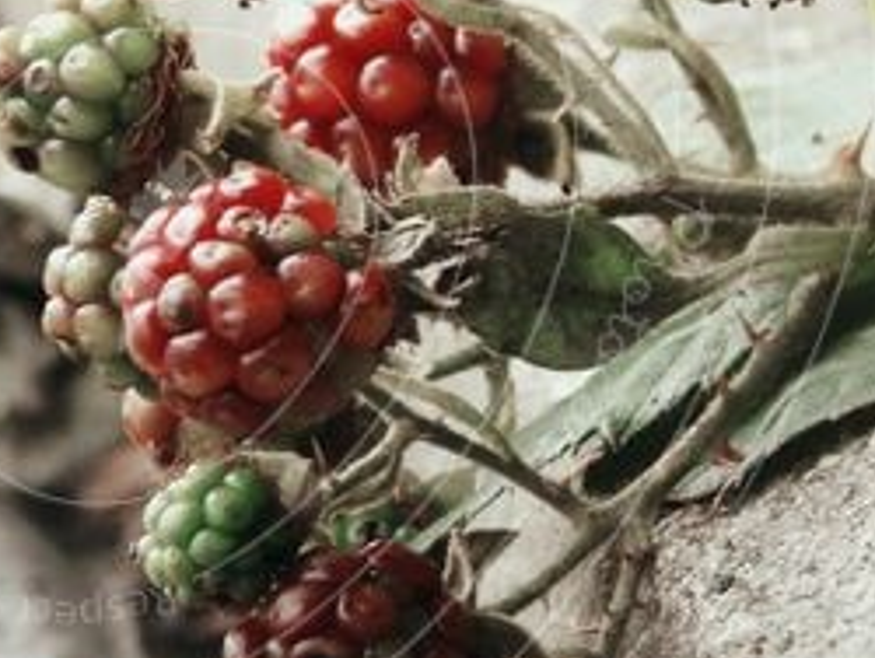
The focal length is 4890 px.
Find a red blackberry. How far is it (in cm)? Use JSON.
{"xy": [250, 306], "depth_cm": 27.0}
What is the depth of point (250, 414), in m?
0.276
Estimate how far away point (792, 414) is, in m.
0.299
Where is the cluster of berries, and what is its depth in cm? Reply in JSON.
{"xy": [421, 92], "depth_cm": 29.6}
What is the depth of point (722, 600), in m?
0.292
